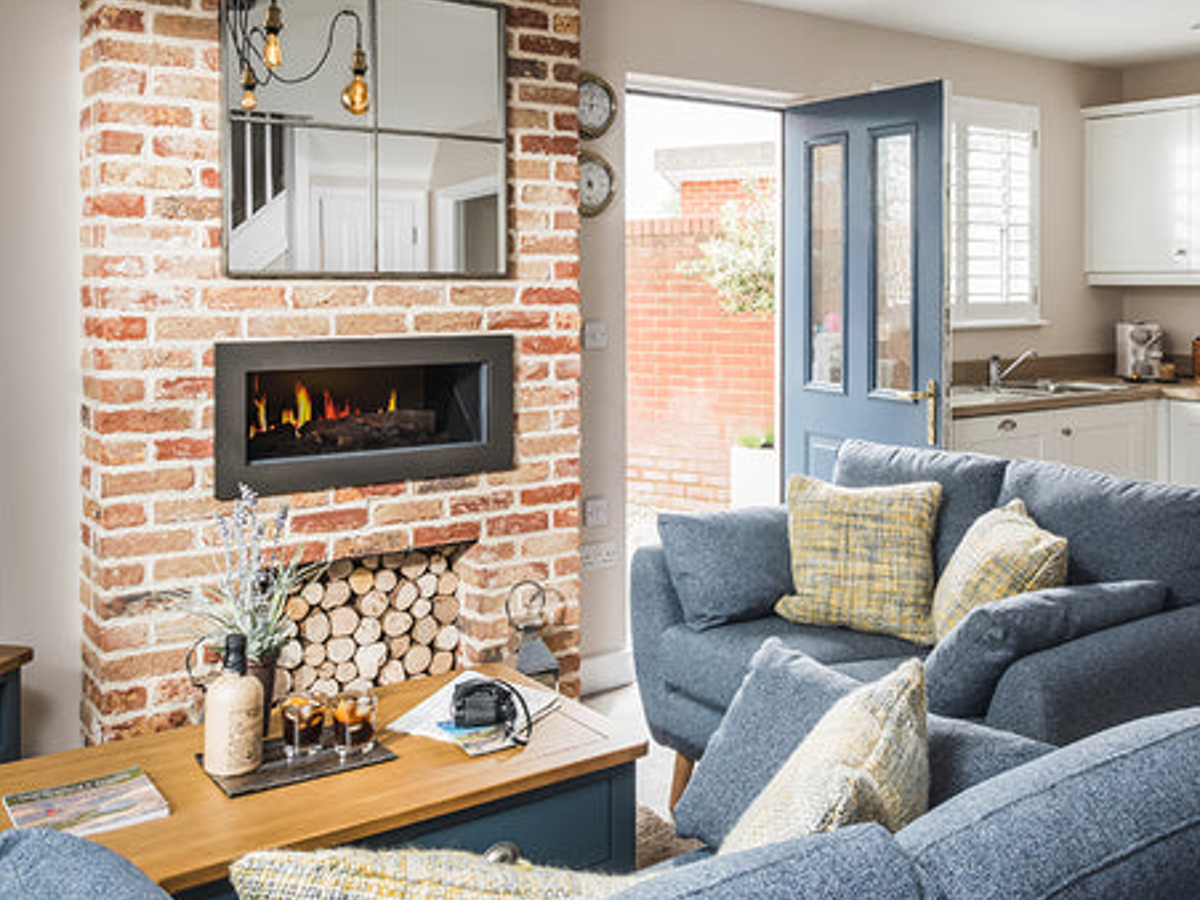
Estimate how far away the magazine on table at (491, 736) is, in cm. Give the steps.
Endpoints: (388, 729), (561, 697)
Actual size ≈ 36.3 cm
Size in the image = √((561 - 388)² + (729 - 697)²) = 176 px
Focal length ≈ 1230 px
Distance = focal length × actual size / size in the image = 1230 × 36.3 / 176 = 253.7 cm
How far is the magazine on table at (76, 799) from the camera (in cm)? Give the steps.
Endpoints: (10, 823), (159, 790)
Actual size ≈ 26.4 cm
Size in the image = √((159 - 10)² + (823 - 790)²) = 153 px
Distance = focal length × actual size / size in the image = 1230 × 26.4 / 153 = 212.2 cm
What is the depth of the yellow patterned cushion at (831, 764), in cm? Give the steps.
Endpoints: (745, 809), (928, 809)
Actual size ≈ 21.8 cm
Size in the image = 928 - 745 = 183 px
Distance = focal length × actual size / size in the image = 1230 × 21.8 / 183 = 146.5 cm
